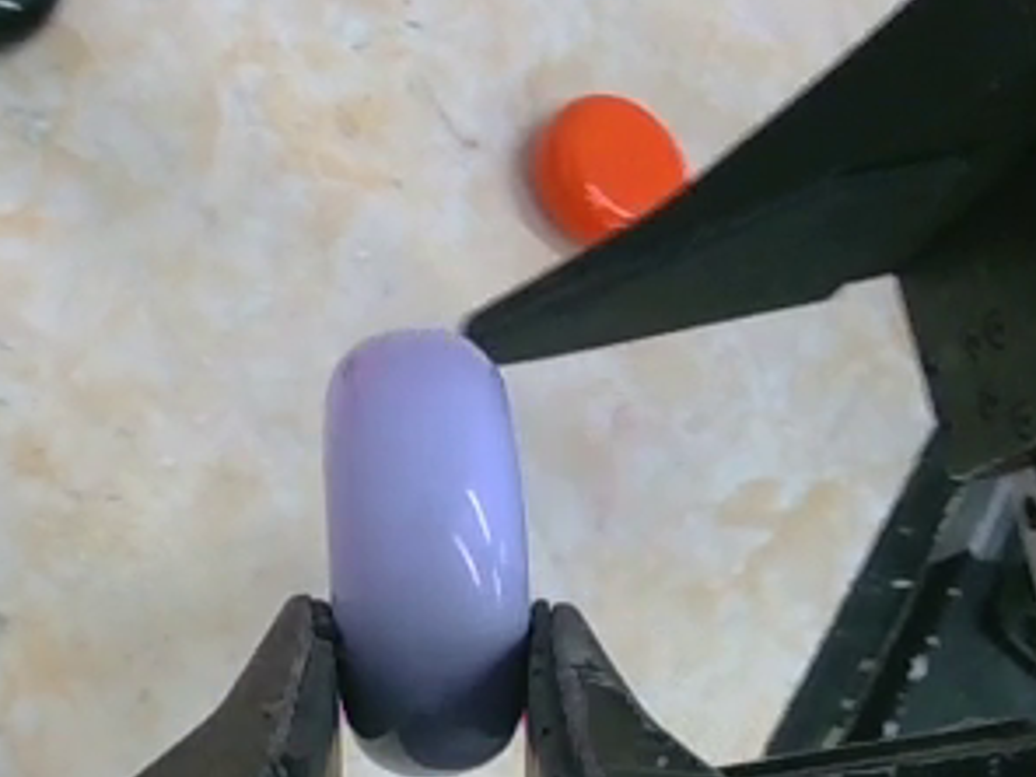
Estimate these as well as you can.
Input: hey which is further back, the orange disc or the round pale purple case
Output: The orange disc.
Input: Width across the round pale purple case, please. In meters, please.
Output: Roughly 0.019 m.
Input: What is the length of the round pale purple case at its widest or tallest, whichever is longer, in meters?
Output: Roughly 0.045 m.
